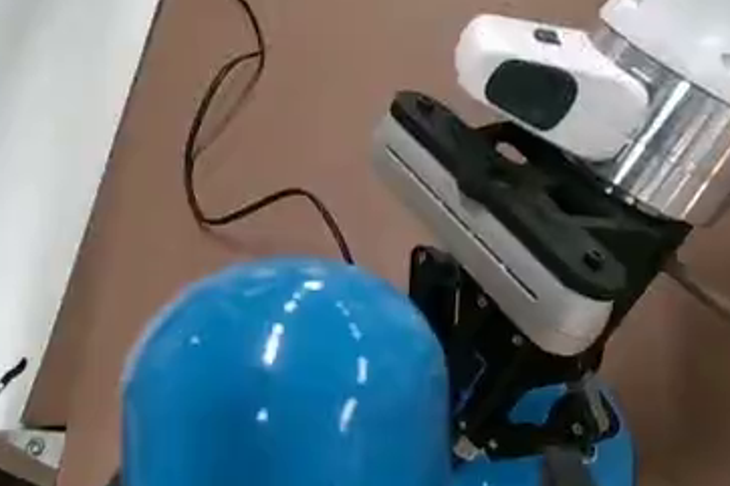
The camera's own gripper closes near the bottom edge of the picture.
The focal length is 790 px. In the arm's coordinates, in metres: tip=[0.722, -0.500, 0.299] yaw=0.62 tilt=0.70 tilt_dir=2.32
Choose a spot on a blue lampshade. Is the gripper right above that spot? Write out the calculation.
Blue lampshade: at (287, 448)
Where the gripper would land: (363, 470)
Error right in the image ≈ -0.002 m
Error up in the image ≈ -0.010 m, after correcting for the viewing angle (in raw pixels, the point is above the landing spot)
Image right, in the arm's axes = (cos(yaw), sin(yaw)) = (cos(0.62), sin(0.62)) = (0.814, 0.581)
Image up, in the arm's axes = (-sin(yaw), cos(yaw)) = (-0.581, 0.814)
Move = error right × image right + error up × image up = -0.002 × (0.814, 0.581) + (-0.010) × (-0.581, 0.814) = (0.004, -0.009) m
New position = tip + move = (0.722, -0.500) + (0.004, -0.009) = (0.726, -0.509) m
Length of the move = √(0.004² + (-0.009)²) = 0.010 m
Lined up (within 0.02 m)? 0.010 < 0.02, so yes
